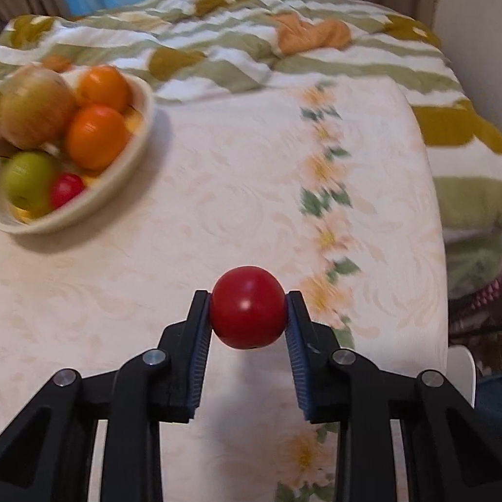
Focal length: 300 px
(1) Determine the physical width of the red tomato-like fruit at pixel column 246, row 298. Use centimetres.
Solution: 2.8cm
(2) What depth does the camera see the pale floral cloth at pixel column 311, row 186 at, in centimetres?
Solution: 21.9cm
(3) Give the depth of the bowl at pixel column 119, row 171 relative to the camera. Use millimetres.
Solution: 204mm
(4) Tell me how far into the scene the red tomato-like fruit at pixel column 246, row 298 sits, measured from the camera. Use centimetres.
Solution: 10.4cm
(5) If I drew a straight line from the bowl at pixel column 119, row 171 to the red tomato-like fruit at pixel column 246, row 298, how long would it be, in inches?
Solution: 6.0in
